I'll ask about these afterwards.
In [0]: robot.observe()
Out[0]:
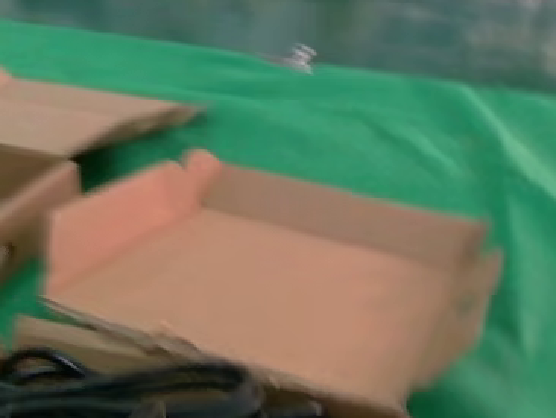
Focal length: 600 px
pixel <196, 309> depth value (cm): 38.0
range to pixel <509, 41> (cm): 280.0
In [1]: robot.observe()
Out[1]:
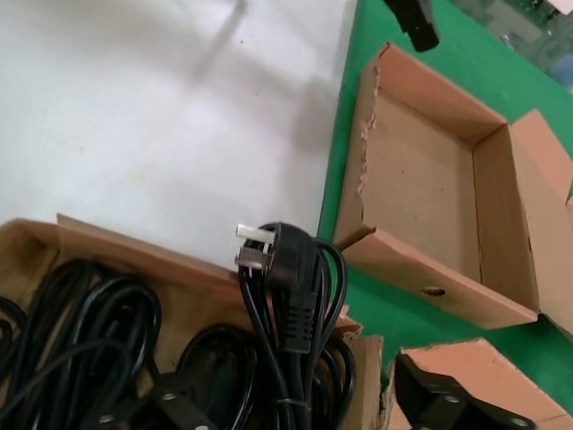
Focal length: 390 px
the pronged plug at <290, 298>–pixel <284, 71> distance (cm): 29.2
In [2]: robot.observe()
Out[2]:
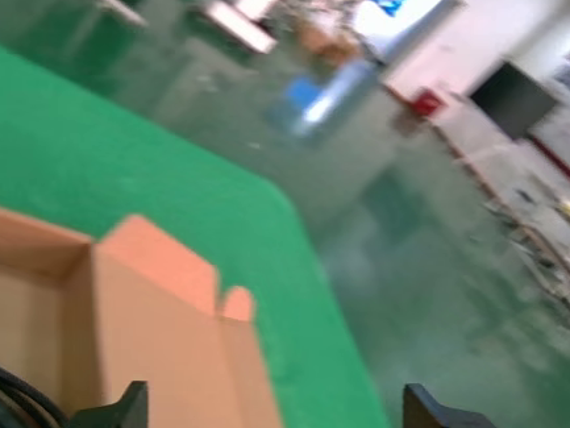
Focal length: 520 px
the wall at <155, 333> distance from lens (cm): 42.7
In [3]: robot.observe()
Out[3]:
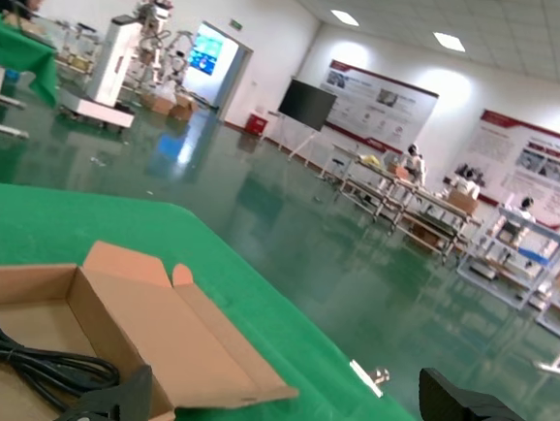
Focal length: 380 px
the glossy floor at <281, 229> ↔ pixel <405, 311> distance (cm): 126.8
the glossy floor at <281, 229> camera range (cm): 347.0
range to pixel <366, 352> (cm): 217.2
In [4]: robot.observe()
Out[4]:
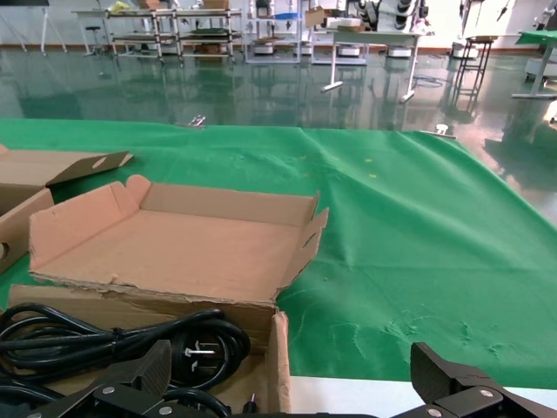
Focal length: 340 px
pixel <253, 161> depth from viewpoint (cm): 57.6
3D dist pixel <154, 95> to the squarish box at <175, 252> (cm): 357.8
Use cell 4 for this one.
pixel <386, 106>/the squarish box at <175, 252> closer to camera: squarish box at <175, 252>
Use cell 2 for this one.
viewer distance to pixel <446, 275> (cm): 362.8
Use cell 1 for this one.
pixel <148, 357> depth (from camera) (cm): 21.7
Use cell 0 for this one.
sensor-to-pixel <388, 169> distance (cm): 55.6
